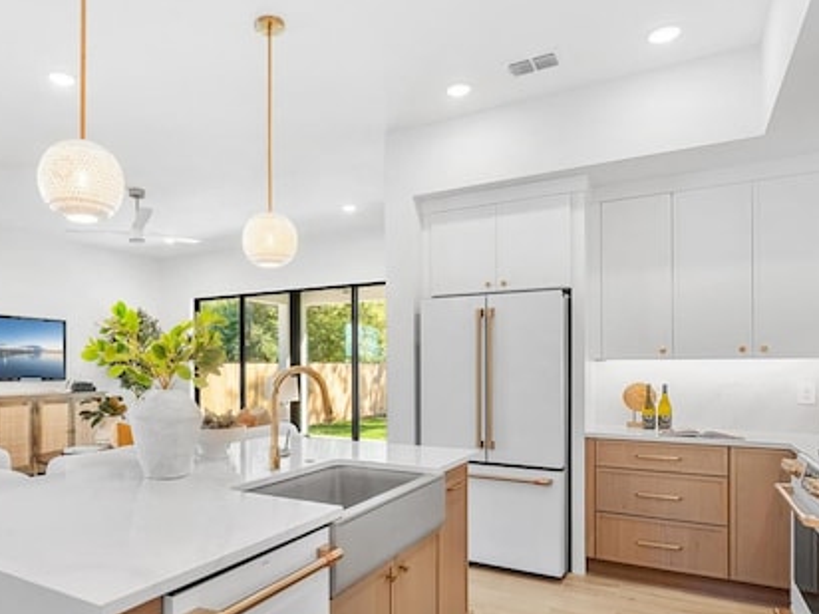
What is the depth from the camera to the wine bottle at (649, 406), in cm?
373.4
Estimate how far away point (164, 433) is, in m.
1.907
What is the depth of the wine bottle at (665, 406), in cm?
368.6
